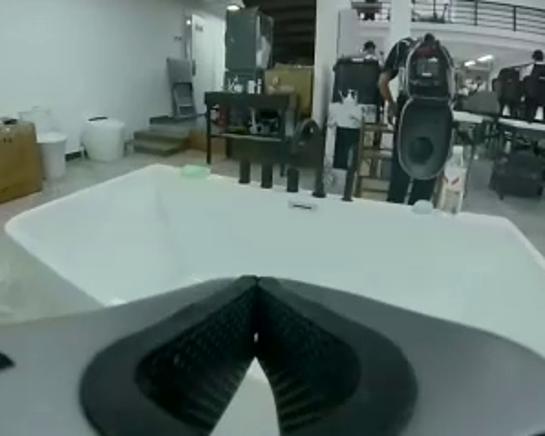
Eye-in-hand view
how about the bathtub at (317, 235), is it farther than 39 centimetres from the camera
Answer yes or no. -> Yes
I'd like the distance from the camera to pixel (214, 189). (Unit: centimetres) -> From where the picture was taken, pixel (214, 189) is about 104.7 centimetres away.
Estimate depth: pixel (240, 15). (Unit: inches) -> From the viewpoint of this photo, pixel (240, 15) is 111.3 inches away.
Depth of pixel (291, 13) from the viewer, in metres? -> Pixel (291, 13) sits 3.087 metres from the camera.
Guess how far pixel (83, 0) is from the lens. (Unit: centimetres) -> The range from the camera to pixel (83, 0) is 229.0 centimetres.
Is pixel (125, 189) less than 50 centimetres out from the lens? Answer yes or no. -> No
